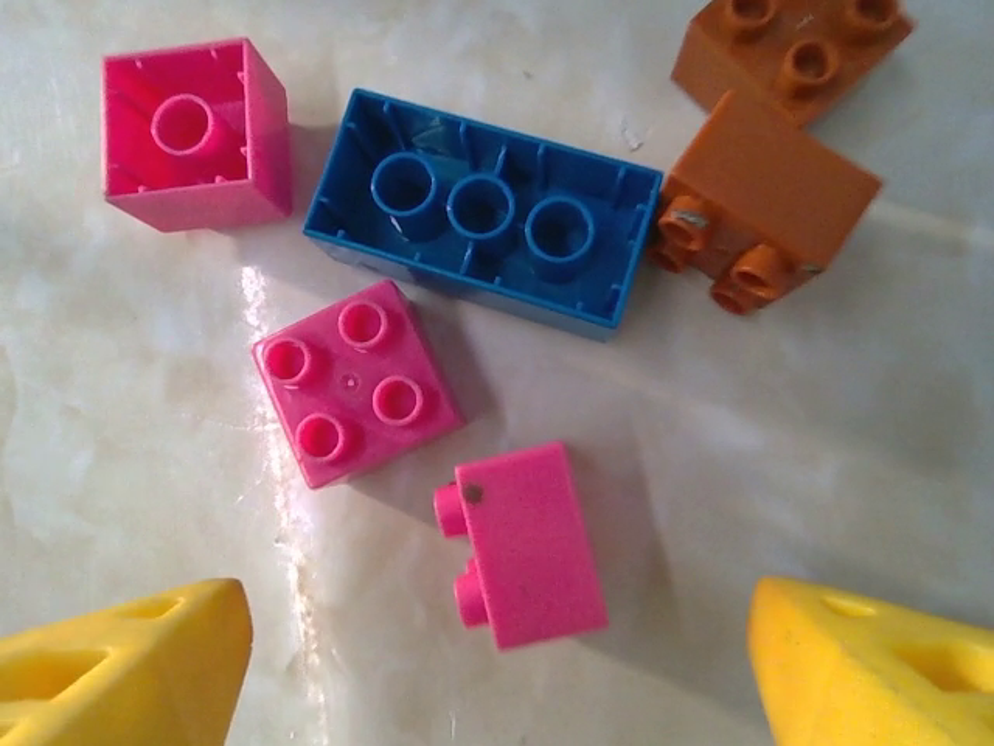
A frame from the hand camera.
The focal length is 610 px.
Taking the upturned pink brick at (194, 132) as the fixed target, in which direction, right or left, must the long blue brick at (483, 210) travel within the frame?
Left
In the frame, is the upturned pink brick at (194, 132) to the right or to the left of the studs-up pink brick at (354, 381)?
Left
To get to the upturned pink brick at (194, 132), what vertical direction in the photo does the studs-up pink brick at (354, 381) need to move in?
Up
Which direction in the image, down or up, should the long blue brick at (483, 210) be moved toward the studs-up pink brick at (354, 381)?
Down
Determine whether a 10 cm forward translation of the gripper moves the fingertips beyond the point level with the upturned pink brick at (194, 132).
Yes
